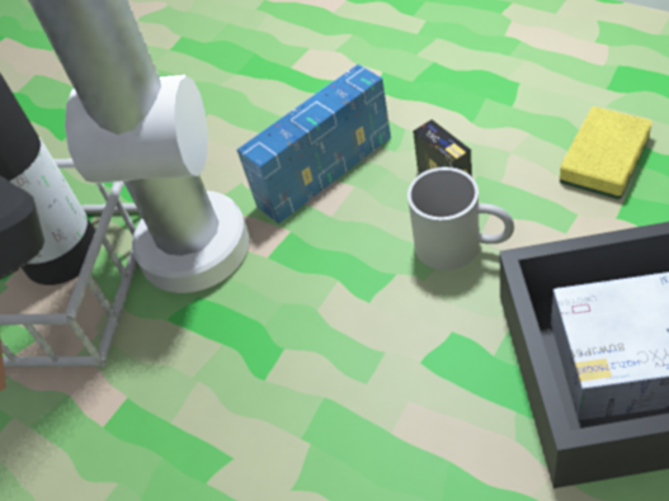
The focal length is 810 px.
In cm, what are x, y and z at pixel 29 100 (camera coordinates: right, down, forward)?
(-41.5, -20.5, 112.3)

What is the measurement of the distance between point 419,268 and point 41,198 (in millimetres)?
386

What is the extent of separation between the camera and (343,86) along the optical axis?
2.939 ft

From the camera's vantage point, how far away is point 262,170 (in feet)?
2.763

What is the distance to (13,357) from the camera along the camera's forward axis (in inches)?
32.60

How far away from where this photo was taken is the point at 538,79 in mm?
991

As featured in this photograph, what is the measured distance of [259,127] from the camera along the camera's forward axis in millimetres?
1016

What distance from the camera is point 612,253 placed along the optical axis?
0.737 meters

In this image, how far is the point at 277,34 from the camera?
113.3 centimetres

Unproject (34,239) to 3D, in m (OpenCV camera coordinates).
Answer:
(-0.146, -0.006, 0.403)

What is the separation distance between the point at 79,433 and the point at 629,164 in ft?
2.027

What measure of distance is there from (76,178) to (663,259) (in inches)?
26.97

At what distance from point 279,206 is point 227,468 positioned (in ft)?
0.963

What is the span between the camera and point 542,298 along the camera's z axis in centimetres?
78.3
